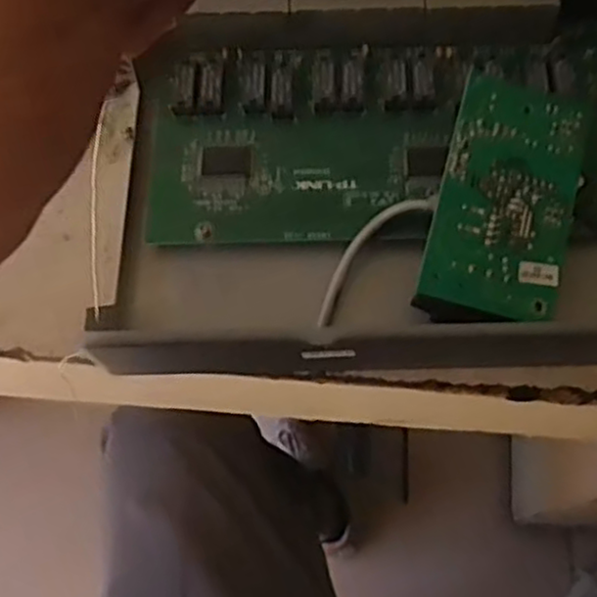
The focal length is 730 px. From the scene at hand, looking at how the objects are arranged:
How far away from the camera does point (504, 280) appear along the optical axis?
0.875 ft

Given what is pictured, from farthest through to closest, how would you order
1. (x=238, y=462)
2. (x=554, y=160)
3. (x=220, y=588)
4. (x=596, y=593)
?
(x=596, y=593), (x=238, y=462), (x=220, y=588), (x=554, y=160)

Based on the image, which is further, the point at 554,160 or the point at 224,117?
the point at 224,117

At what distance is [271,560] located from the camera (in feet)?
1.852

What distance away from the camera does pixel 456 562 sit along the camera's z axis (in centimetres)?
98.4

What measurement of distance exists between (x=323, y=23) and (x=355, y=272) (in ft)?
0.367

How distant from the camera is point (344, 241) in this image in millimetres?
303

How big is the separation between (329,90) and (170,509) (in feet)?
1.178

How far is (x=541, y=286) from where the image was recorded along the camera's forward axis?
266 millimetres

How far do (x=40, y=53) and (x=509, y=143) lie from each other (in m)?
0.219

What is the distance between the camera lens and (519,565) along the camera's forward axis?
0.991 m

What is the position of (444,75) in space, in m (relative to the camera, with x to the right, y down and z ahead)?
(0.066, -0.100, 0.318)

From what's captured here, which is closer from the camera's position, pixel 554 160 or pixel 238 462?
pixel 554 160

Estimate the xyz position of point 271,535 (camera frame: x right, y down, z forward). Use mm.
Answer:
(-19, 182, 583)

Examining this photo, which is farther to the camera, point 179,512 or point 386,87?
point 179,512

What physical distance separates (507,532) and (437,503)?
0.106 meters

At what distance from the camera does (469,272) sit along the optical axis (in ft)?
0.877

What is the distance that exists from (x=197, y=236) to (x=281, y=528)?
1.164 ft

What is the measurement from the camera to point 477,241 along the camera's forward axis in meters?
0.269

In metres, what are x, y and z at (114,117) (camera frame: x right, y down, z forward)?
(-0.083, -0.084, 0.340)

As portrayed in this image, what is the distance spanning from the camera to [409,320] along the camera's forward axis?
0.289 m

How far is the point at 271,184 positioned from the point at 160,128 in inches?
2.25

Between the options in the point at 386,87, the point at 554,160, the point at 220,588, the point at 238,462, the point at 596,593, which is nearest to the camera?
the point at 554,160
